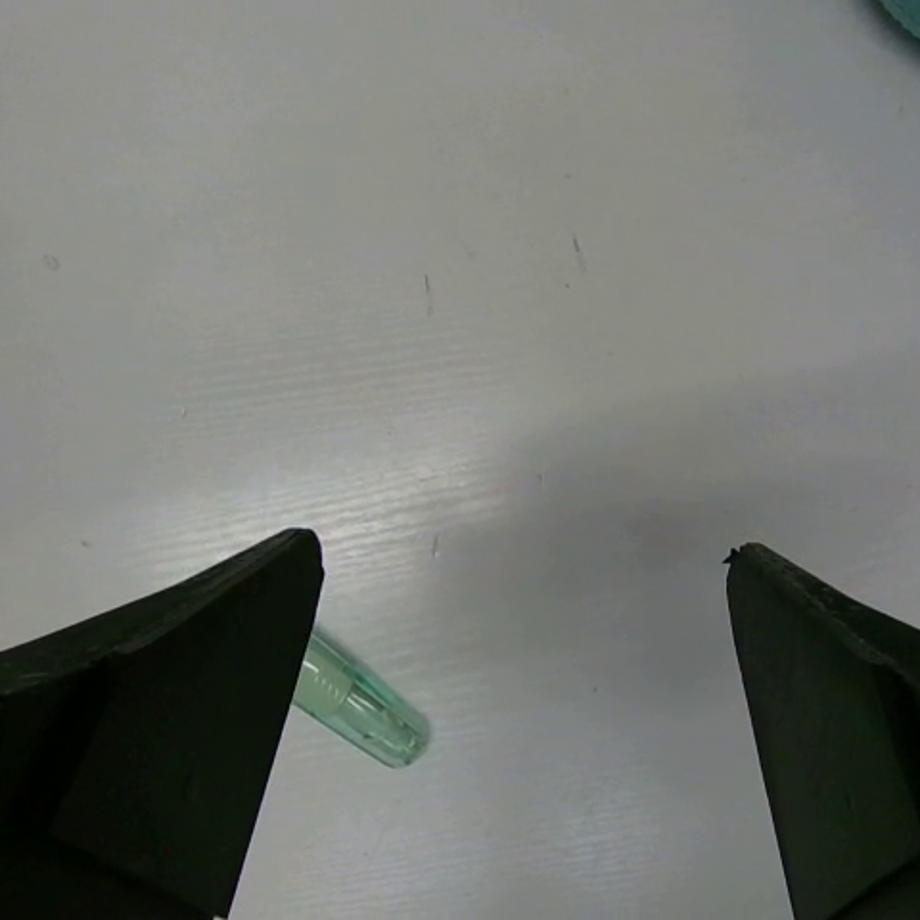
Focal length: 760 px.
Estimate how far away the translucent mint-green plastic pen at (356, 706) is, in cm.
28.6
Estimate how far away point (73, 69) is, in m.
0.307
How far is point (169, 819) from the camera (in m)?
0.094
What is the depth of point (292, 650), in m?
0.136
